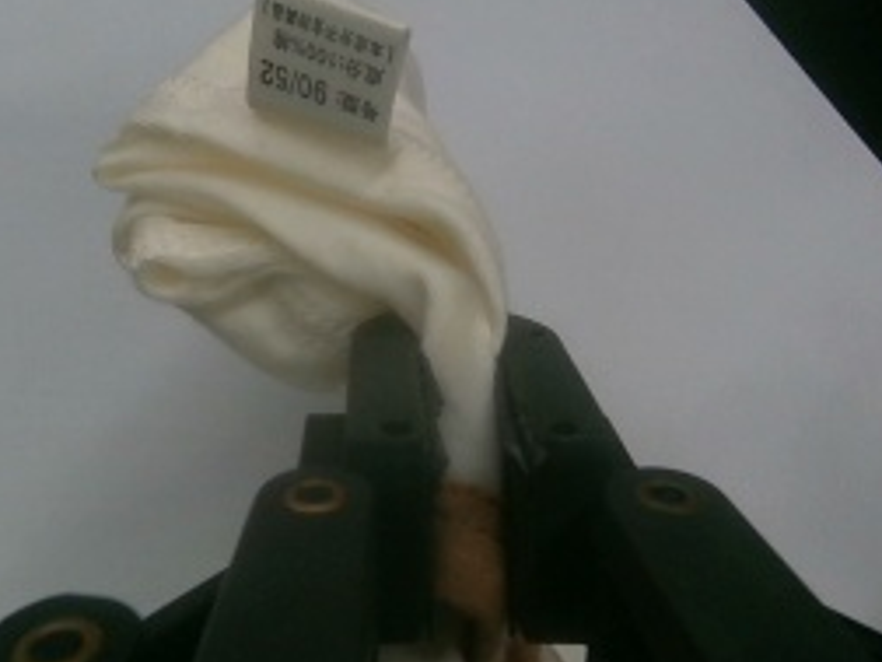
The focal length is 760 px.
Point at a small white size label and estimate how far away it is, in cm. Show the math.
Position in the image: (330, 57)
Endpoints: (249, 41), (401, 83)
Size in the image = sqrt((401 - 249)**2 + (83 - 41)**2) = 158 px
Physical size ~ 2.0 cm
Distance = focal length * physical size / size in the image = 760 * 2.0 / 158 = 9.6 cm
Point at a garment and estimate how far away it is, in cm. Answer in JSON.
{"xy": [334, 253], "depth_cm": 9.4}
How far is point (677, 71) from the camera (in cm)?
36.9
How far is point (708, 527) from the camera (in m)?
0.065
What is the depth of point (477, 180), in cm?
29.9
